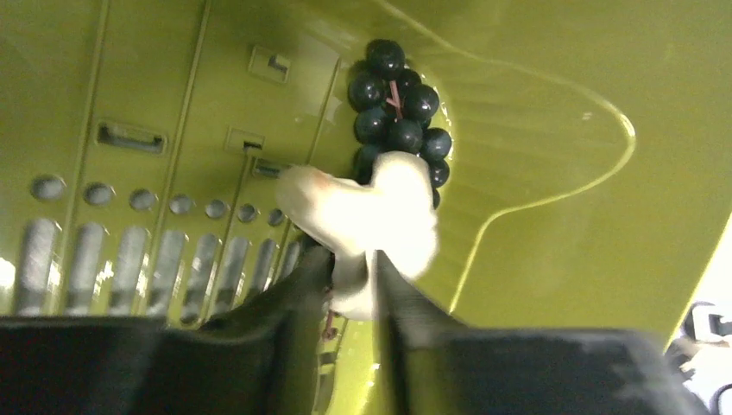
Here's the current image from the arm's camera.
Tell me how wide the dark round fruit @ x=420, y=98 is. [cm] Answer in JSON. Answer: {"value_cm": 2.0}
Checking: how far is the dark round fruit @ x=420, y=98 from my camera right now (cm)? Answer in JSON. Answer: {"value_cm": 20.2}
